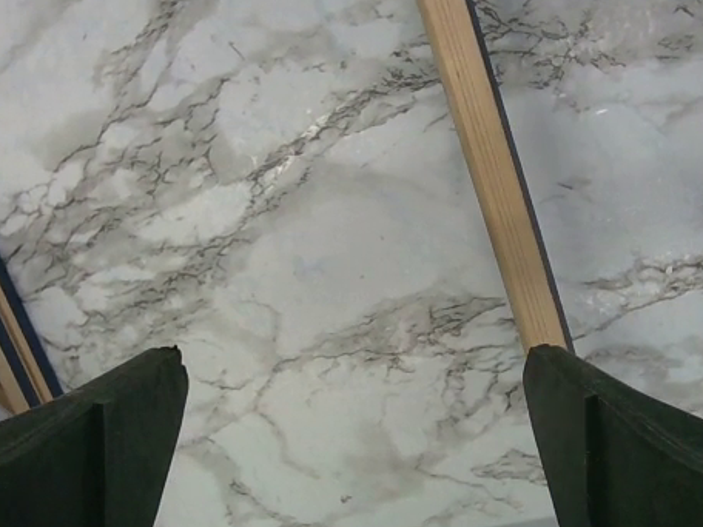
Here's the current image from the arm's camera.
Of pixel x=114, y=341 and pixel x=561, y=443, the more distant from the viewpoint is pixel x=114, y=341.
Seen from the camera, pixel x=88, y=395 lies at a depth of 11.0 cm.
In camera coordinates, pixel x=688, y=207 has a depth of 27.1 cm.
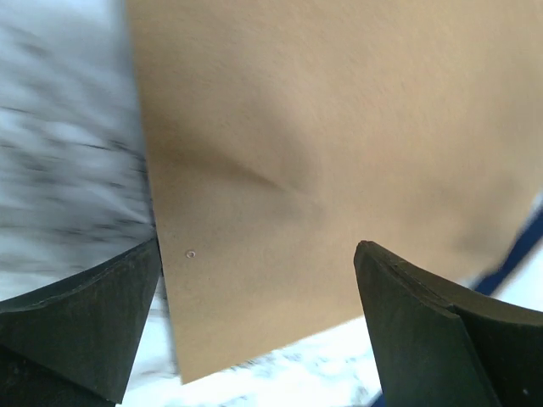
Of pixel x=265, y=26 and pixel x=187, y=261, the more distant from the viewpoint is pixel x=187, y=261.
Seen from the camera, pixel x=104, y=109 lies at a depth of 11.7 cm.
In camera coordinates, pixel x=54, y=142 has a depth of 11.5 cm.
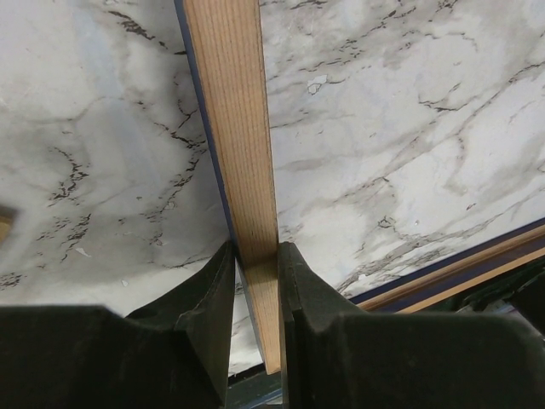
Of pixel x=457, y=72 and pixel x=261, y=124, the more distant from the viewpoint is pixel x=457, y=72.
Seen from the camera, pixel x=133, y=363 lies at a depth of 4.6 cm.
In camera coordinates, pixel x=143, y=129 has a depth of 9.9 cm.
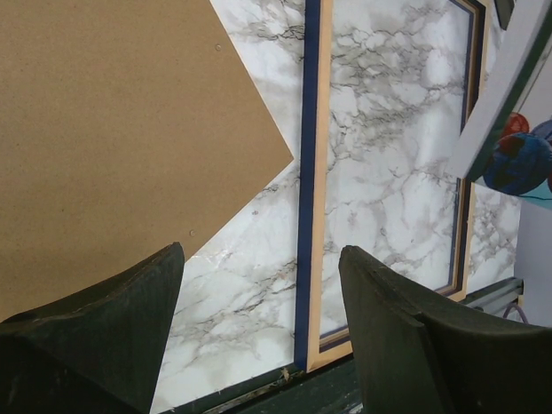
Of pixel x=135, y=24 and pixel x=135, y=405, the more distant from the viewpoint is pixel x=135, y=24.
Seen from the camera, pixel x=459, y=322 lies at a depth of 6.9 cm.
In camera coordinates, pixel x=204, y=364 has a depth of 27.9 cm.
